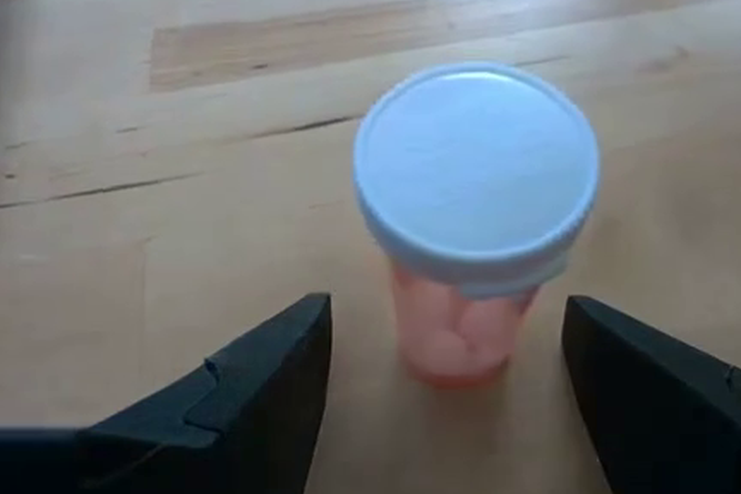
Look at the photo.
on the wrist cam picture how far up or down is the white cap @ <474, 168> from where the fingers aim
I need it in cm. Up by 4.1 cm
